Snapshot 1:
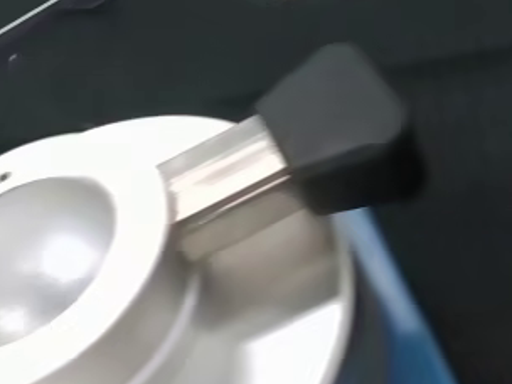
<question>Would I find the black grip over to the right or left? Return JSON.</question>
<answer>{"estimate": "right"}</answer>
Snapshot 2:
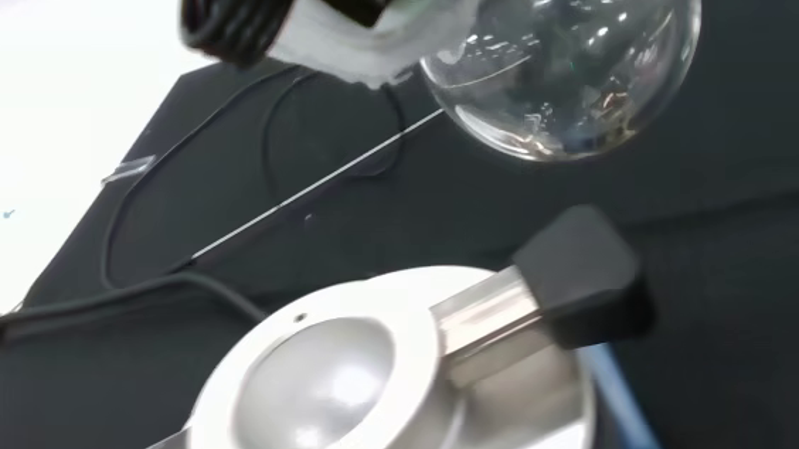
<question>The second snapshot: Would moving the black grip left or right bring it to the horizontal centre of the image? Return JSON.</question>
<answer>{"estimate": "left"}</answer>
